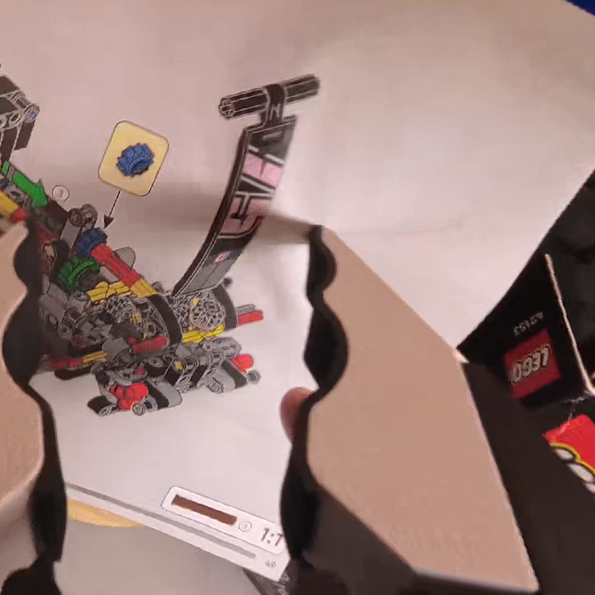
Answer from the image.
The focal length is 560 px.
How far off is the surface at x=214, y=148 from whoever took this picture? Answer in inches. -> 5.4 inches
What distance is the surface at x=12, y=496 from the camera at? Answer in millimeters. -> 63 millimeters
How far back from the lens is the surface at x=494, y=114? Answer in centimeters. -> 14.8 centimeters
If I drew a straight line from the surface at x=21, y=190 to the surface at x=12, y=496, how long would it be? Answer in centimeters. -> 9.2 centimeters
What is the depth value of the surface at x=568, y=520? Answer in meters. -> 0.076 meters
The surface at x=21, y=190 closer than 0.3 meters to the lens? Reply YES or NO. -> YES
